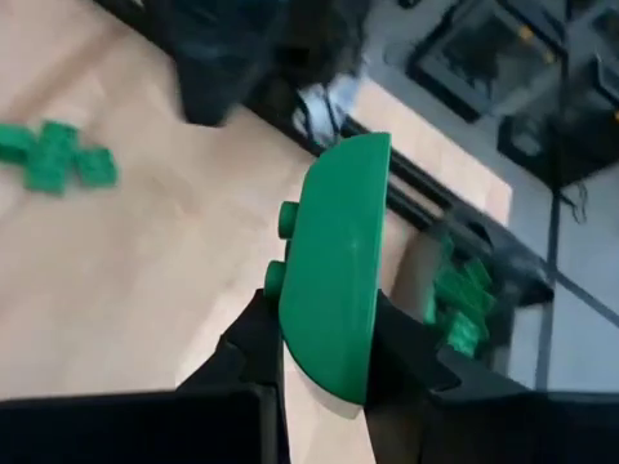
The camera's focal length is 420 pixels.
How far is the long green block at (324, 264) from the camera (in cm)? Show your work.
Real span ≈ 1.9 cm
Endpoints: (286, 260), (378, 270)
Span in pixels = √((378 − 286)² + (270 − 260)²) = 93 px
Distance = focal length × real span / span in pixels = 420 × 1.9 / 93 = 8.6 cm
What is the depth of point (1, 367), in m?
0.31
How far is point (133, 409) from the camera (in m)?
0.03
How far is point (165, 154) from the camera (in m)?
0.43
